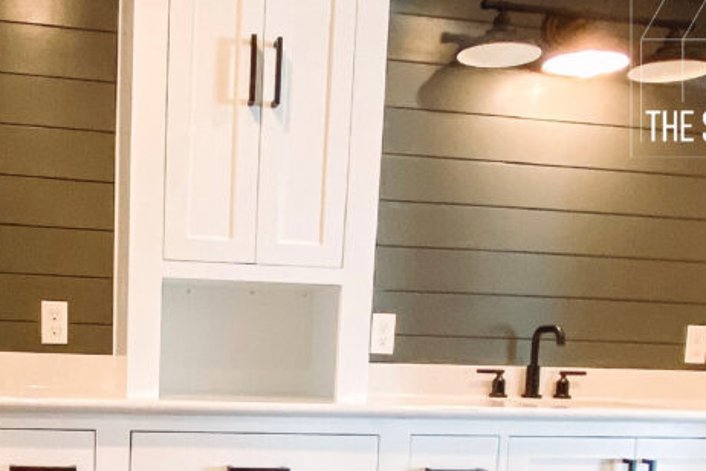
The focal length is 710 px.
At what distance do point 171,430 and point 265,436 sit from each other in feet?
0.76

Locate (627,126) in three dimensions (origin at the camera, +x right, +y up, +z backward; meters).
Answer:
(0.85, 0.34, -2.68)

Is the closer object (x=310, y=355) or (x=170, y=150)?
(x=170, y=150)

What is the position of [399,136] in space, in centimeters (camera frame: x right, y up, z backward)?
(12, 30, -239)

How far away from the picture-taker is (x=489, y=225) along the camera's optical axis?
2474 mm

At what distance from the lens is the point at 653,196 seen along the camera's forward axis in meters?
2.69

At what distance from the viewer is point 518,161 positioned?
2526 millimetres

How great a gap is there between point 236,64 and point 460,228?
0.97m

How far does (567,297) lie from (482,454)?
83cm

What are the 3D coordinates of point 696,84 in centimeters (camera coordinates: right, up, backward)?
(109, 48, -278)

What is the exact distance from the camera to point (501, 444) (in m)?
1.92

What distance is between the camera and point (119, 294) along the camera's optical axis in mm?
1912

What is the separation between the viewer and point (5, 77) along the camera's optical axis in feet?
6.36

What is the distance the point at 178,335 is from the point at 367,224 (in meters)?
0.63

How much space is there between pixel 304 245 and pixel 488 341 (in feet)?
2.83

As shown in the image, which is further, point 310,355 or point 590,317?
point 590,317

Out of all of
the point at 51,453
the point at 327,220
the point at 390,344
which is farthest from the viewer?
the point at 390,344

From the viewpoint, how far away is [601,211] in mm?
2618

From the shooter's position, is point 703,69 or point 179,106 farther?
point 703,69

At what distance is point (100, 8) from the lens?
2.04 metres

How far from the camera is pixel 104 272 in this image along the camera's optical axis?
1999 millimetres

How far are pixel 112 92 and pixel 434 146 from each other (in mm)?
1027

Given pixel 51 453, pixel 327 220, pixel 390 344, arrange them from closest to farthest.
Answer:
pixel 51 453
pixel 327 220
pixel 390 344
